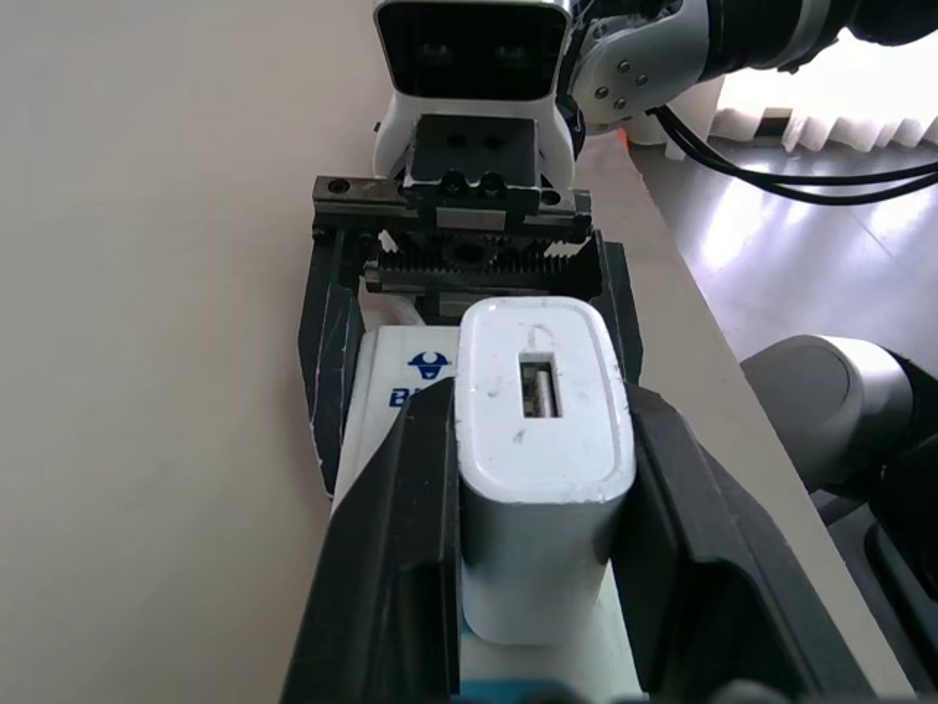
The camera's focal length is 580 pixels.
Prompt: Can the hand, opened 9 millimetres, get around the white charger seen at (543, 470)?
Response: No

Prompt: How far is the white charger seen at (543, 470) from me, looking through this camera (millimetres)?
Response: 72 millimetres

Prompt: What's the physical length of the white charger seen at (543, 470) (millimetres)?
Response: 55 millimetres

